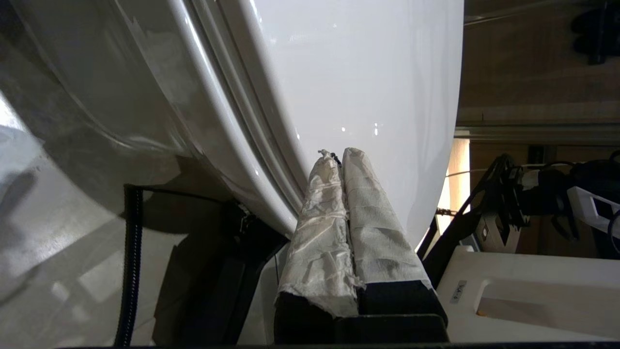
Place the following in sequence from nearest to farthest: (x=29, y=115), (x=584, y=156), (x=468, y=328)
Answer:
(x=468, y=328) < (x=29, y=115) < (x=584, y=156)

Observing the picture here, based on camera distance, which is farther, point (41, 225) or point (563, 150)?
point (563, 150)

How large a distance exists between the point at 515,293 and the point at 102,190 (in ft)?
2.033

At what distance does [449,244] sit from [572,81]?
1363mm

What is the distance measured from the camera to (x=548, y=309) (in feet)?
1.214

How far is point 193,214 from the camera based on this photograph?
620 mm

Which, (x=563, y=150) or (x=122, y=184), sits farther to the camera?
(x=563, y=150)

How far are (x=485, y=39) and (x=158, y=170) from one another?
1.591 metres

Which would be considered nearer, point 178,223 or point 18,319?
point 18,319

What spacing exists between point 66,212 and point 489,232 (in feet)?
2.221

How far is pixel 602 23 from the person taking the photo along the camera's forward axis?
1.243 m

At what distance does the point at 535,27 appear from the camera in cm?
137.6

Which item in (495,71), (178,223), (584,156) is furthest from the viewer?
(495,71)

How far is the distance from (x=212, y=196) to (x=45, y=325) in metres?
0.318

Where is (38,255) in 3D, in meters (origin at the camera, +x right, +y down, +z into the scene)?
(-0.390, 0.113, 0.463)

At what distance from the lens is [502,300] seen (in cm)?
40.0

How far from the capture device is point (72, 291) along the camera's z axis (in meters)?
0.490

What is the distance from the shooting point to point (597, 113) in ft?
3.288

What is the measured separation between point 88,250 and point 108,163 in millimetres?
141

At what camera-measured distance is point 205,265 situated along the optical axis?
64.6cm

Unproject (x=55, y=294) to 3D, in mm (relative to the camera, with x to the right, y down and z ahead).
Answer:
(-375, 174, 475)

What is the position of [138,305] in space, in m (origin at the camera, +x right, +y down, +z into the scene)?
(-0.296, 0.223, 0.557)

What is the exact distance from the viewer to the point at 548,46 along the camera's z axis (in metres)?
1.371
